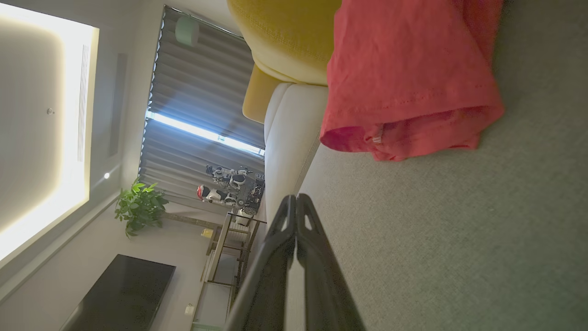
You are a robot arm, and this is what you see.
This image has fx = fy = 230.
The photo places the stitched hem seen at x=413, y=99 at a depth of 5.7 inches.
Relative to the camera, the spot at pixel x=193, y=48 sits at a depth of 128.6 inches.
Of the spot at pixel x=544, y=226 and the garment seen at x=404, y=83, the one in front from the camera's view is the spot at pixel x=544, y=226.
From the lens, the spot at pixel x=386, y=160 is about 8.6 inches away.
